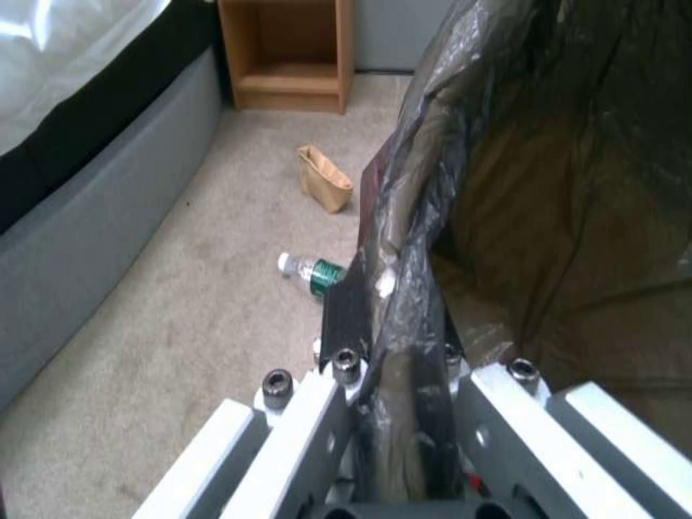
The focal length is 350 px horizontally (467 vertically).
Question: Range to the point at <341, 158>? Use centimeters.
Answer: 102.6 cm.

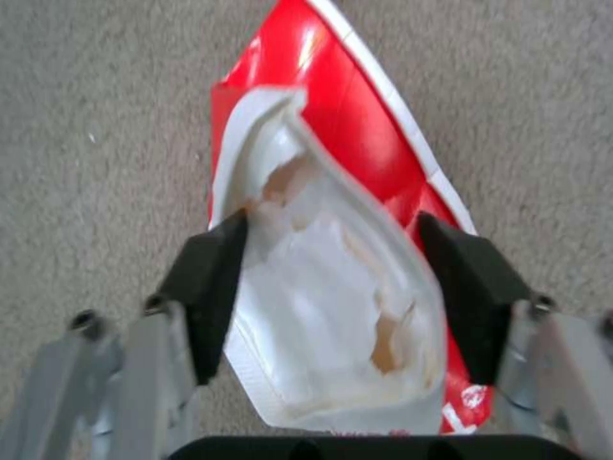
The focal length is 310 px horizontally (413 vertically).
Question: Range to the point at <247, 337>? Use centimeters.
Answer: 14.5 cm.

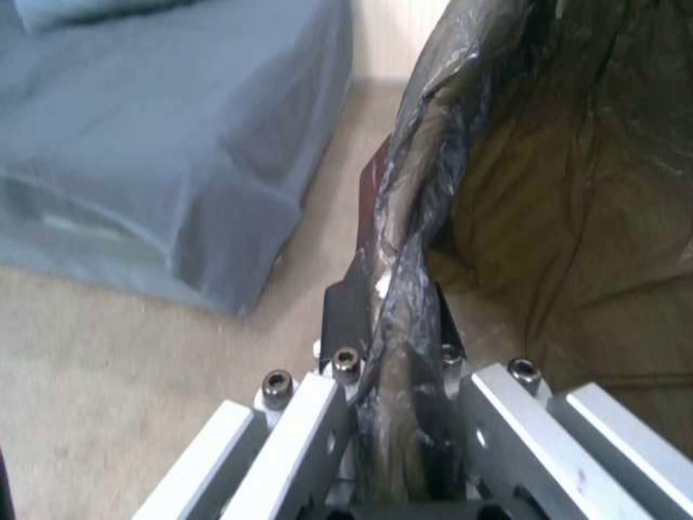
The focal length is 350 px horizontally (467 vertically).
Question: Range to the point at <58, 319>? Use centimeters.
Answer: 75.2 cm.

